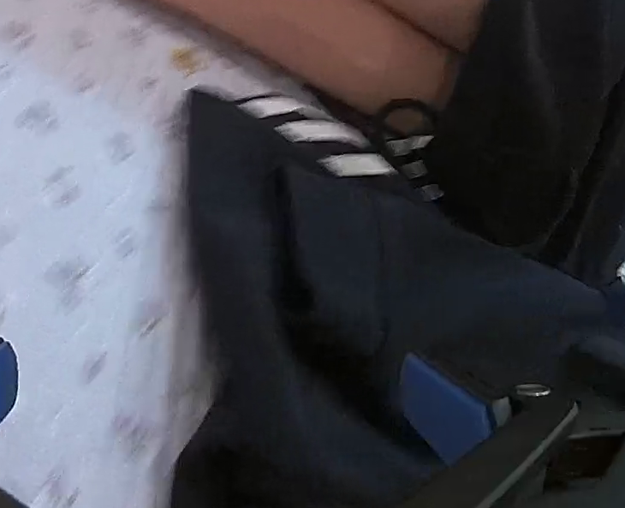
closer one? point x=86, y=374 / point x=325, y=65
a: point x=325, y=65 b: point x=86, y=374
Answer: b
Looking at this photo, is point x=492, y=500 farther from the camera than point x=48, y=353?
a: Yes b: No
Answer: b
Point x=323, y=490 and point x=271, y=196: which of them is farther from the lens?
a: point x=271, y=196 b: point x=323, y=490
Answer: a
